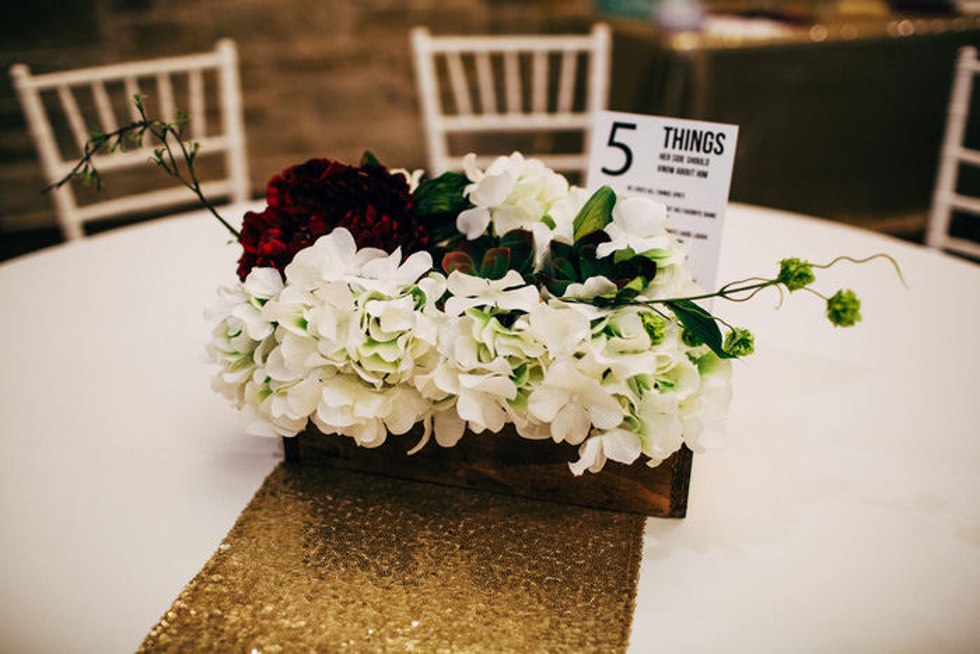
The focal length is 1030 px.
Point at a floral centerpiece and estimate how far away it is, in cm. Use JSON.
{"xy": [468, 311], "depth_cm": 75.4}
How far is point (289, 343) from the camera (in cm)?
77.0
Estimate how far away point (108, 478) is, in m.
0.872
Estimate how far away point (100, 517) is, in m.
0.835
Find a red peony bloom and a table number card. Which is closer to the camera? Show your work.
Red peony bloom: pixel (328, 210), depth ≈ 82.8 cm
Table number card: pixel (671, 174), depth ≈ 94.1 cm
Depths: 82.8 < 94.1
Answer: red peony bloom
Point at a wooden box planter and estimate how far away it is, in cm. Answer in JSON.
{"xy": [507, 469], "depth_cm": 83.9}
